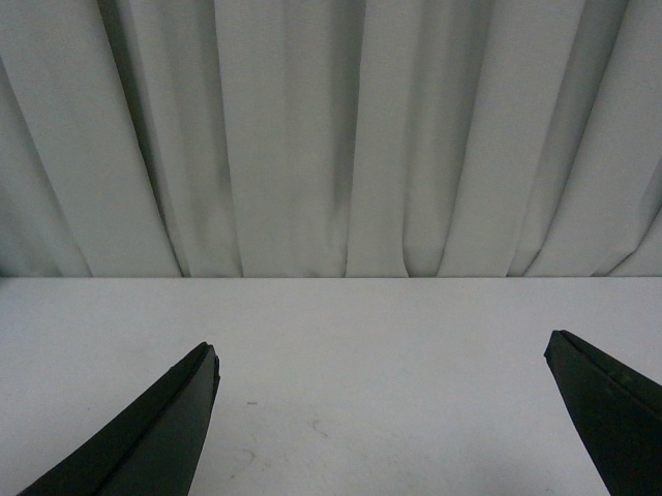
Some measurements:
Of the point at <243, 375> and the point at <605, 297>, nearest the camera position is the point at <243, 375>.
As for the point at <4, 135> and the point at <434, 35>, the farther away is the point at <4, 135>.
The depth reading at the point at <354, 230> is 20.8 in.
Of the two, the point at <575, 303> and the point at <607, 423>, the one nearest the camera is the point at <607, 423>.
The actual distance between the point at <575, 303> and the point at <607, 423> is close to 21.3 in.
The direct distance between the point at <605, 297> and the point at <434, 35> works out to 16.4 in.
